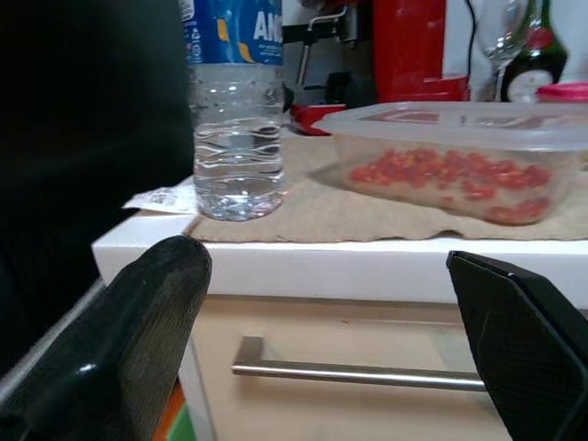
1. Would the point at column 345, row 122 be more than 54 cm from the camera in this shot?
No
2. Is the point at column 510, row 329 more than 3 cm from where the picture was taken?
Yes
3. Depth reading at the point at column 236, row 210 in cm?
25.4
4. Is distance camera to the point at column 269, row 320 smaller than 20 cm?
No
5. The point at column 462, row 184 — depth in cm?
22.4
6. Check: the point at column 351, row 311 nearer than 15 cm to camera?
No
